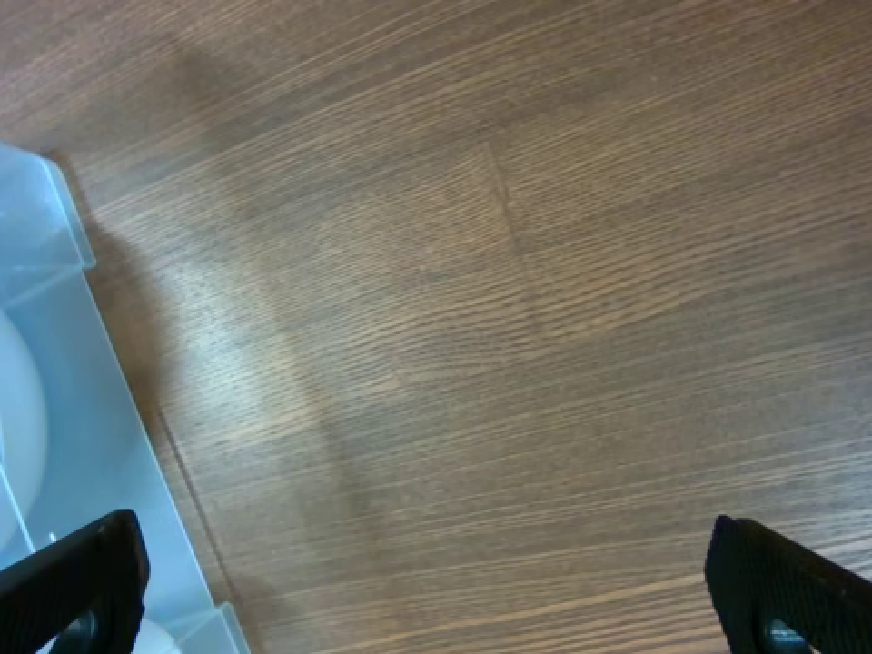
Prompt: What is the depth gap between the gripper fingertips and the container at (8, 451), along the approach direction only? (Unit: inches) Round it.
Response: Around 5 inches to go.

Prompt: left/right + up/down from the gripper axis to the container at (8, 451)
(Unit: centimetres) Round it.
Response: You'd move 18 centimetres to the left and 7 centimetres down.

